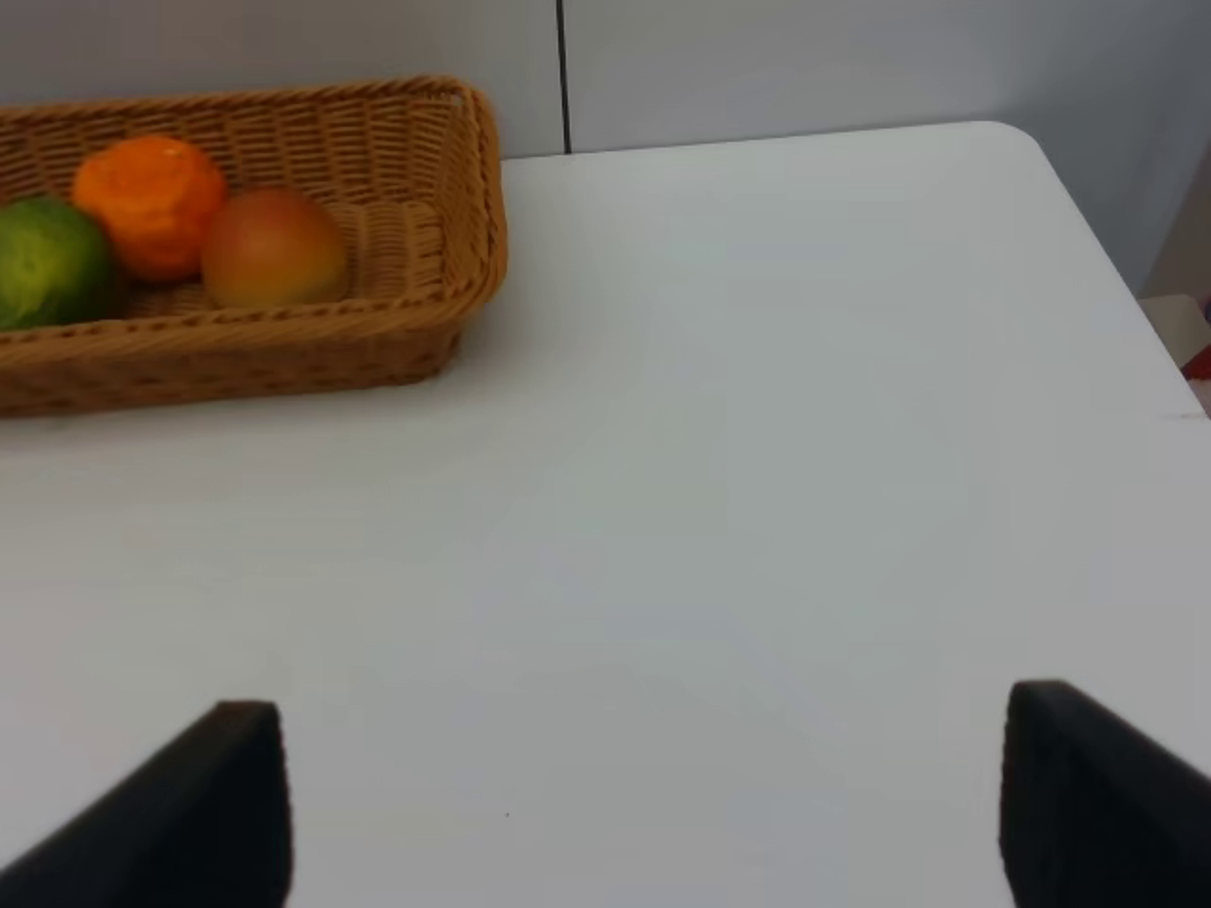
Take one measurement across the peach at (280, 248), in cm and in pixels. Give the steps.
True size ≈ 6.6 cm
Endpoints: (203, 248), (347, 248)
Size in the image = 347 - 203 = 144 px
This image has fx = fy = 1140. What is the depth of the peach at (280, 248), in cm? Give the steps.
Depth = focal length · true size / size in the image = 1140 · 6.6 / 144 = 52.2 cm
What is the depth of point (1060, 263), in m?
0.606
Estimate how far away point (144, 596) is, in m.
0.470
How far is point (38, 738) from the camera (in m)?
0.427
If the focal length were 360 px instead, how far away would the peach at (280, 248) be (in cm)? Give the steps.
Depth = focal length · true size / size in the image = 360 · 6.6 / 144 = 16.5 cm
